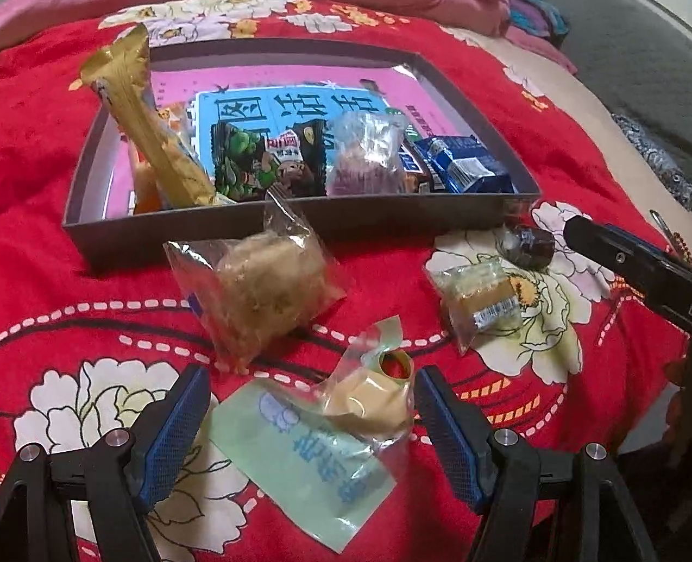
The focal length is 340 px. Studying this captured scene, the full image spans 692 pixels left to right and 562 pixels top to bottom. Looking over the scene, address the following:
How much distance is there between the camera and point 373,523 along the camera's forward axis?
0.361 ft

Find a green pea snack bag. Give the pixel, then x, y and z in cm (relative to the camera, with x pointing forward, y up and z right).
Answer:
(262, 163), at (16.5, 6.2, -4.3)

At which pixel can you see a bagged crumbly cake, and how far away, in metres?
(262, 289), 0.123 metres

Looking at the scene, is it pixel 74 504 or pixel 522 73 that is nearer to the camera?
pixel 74 504

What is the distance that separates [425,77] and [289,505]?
1.263 feet

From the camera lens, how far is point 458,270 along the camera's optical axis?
0.175 m

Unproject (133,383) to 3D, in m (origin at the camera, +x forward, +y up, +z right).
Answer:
(0.116, -0.044, -0.088)

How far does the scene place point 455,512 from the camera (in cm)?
11.7

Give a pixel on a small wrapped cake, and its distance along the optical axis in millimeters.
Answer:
(479, 300), 162 millimeters

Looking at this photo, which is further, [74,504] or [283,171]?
[283,171]

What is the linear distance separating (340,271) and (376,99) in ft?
0.649

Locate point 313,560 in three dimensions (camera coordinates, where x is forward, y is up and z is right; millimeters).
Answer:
(96, -108, -10)

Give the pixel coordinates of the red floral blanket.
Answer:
(24, 246)

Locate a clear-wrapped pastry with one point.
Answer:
[365,398]

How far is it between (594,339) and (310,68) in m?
0.343

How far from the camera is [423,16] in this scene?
2.034 feet

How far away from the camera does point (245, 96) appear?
239mm

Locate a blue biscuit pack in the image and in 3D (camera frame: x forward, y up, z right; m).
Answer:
[464,163], at (0.211, 0.080, 0.082)

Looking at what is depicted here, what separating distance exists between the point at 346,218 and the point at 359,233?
17 mm

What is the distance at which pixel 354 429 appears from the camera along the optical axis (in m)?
0.123

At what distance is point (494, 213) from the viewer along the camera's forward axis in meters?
0.213

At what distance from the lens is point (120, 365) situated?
0.385 feet
